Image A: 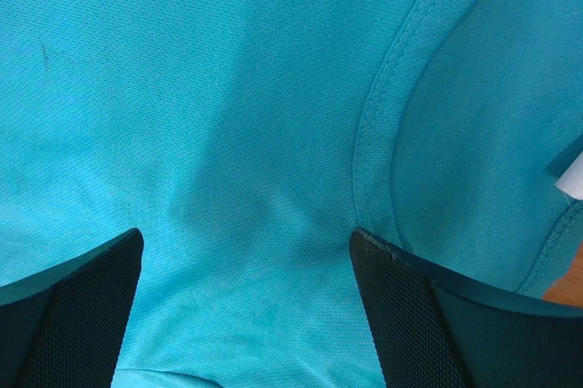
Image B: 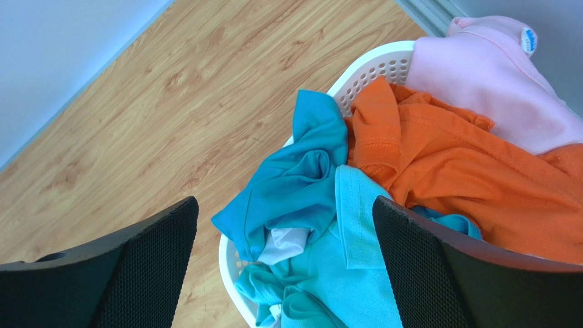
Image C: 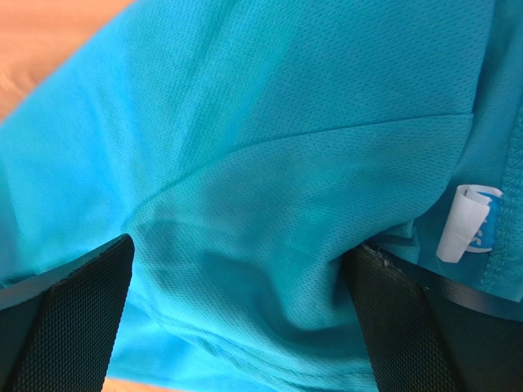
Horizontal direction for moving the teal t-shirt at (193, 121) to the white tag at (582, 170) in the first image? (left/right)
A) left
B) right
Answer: B
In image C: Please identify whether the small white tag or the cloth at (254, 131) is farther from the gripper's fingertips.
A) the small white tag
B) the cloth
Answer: A
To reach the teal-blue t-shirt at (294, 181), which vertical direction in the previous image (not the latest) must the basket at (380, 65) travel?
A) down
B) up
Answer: A
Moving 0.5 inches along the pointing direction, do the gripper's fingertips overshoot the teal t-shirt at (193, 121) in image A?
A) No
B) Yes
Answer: A
